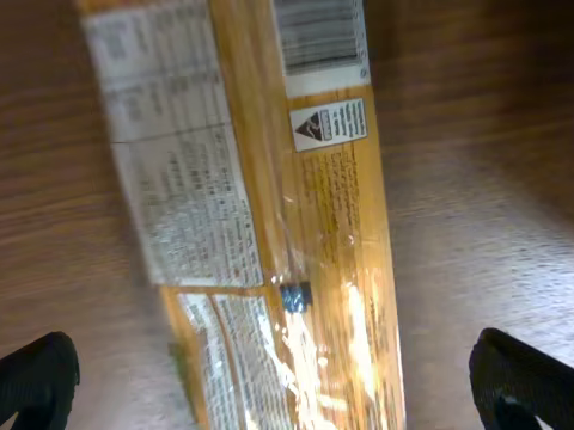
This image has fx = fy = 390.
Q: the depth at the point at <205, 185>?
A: 11.0 centimeters
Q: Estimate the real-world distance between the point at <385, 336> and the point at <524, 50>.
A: 10.8 centimeters
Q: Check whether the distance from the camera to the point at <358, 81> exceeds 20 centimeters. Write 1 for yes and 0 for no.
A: 0
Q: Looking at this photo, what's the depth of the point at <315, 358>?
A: 12.3 centimeters
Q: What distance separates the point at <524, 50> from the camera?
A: 13.3 centimeters
